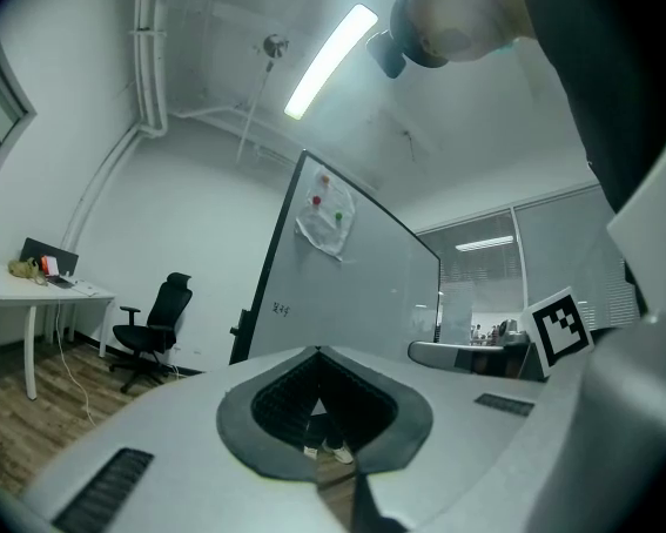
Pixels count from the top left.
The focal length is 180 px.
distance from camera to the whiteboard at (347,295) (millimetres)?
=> 622 mm.
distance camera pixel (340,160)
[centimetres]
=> 269.6 cm.
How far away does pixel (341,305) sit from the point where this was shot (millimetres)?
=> 601 mm.
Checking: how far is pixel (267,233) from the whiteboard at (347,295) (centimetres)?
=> 213.4 cm.
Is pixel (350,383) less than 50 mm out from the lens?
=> Nope.
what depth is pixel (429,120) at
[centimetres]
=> 175.7 cm.
